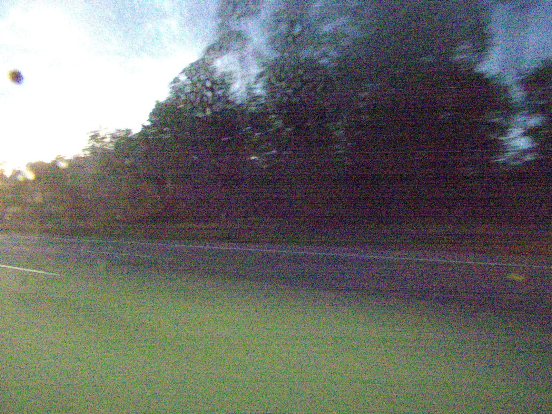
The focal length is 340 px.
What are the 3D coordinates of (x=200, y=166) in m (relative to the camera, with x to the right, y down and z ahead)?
(-11.43, -5.91, 51.22)

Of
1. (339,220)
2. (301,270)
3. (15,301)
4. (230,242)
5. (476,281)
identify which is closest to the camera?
(15,301)

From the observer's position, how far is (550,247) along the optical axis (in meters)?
13.8

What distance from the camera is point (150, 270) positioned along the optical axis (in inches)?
365

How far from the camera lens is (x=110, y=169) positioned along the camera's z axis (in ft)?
194

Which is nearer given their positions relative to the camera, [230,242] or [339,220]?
[230,242]

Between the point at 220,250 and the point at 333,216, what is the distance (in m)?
12.1

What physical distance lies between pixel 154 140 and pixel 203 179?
19.9 metres

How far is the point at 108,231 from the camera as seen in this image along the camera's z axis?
28.0m

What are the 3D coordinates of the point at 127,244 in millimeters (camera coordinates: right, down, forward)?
(-7883, 1909, 17794)

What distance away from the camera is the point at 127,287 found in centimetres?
714

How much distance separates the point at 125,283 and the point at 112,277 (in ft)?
3.28

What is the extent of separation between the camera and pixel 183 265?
33.6ft

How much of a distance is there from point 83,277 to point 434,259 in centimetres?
1062

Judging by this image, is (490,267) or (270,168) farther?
(270,168)

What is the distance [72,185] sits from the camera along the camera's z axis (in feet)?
211

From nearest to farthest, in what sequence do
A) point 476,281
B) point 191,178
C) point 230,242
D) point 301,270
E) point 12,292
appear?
point 12,292
point 476,281
point 301,270
point 230,242
point 191,178

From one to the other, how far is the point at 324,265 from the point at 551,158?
6640cm

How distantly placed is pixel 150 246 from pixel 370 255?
10.3 meters

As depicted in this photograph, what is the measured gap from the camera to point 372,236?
15318mm

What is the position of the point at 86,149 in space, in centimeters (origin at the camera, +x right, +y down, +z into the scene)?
(-3599, -1055, 6409)

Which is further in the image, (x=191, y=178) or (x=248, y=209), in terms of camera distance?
(x=191, y=178)

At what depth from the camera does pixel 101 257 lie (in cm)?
1232
